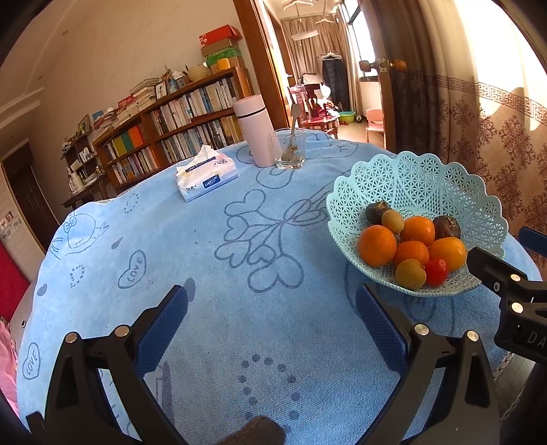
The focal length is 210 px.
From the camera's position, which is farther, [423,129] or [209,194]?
[423,129]

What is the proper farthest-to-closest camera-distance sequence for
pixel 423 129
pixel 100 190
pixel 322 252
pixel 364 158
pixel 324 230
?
pixel 100 190 → pixel 423 129 → pixel 364 158 → pixel 324 230 → pixel 322 252

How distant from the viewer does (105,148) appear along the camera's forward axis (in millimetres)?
1523

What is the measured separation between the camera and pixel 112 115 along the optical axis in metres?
1.229

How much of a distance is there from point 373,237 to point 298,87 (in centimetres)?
301.6

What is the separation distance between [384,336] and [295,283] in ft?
0.463

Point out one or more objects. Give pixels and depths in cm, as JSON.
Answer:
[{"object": "pale blue lattice basket", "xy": [421, 178], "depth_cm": 23.5}, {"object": "pink flask", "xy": [255, 132], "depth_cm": 40.3}, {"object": "red tomato", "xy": [436, 271], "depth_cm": 13.7}, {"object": "spoon", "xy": [290, 149], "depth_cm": 39.5}, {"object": "tissue pack", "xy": [207, 178], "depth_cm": 40.4}]

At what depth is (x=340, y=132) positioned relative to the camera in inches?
126.23

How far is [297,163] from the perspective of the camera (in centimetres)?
41.7

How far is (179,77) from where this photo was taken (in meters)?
1.069

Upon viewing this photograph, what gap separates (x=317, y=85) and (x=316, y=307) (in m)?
3.191

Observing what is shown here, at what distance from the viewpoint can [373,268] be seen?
183mm

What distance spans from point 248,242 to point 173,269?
11.3 cm

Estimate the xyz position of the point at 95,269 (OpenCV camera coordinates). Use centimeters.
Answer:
(-34.2, 8.4, 29.6)

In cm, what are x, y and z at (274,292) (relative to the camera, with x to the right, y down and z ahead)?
(0.3, 6.7, 20.7)

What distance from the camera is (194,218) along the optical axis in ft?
1.149

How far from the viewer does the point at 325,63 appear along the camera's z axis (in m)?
3.333

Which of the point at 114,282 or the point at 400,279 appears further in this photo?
the point at 114,282
